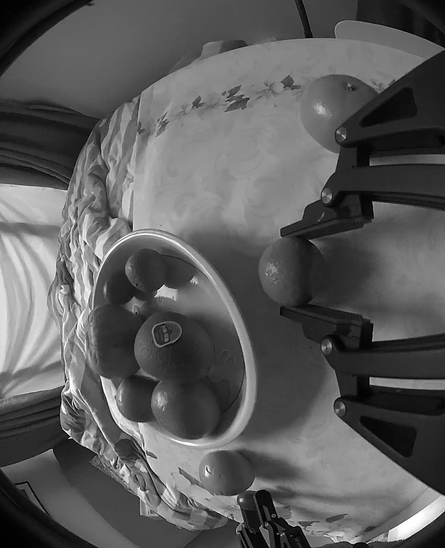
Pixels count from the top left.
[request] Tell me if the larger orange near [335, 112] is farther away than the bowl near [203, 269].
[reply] no
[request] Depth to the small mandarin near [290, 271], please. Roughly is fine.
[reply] 10 centimeters
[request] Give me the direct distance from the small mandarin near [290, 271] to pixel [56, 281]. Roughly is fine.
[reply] 114 centimeters
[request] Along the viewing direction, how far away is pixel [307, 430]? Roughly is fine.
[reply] 13 centimeters
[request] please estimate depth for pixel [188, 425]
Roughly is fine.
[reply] 12 centimeters
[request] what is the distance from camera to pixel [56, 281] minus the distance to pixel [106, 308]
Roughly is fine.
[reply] 61 centimeters
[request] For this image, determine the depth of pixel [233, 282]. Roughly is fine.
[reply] 15 centimeters
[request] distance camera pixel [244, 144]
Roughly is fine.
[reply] 15 centimeters
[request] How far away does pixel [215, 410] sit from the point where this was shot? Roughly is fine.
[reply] 13 centimeters
